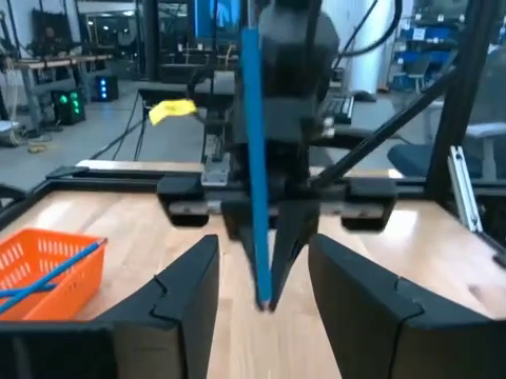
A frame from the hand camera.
Q: how to center the jaws on the orange tray at (23, 258)? left or right, up or down, how much
Reply in plain English.
A: Needs 25.7 centimetres to the left and 15.1 centimetres down to point at the orange tray at (23, 258).
Q: How far ahead along the tool axis is the blue pencil at (89, 251) from the TCP? Reply in plain English.
A: Roughly 22.6 centimetres ahead of the tips.
Q: Quick check: fingertips to the orange tray at (23, 258), along the approach axis, how far? Reply in plain English.
A: Looks like 24.6 centimetres.
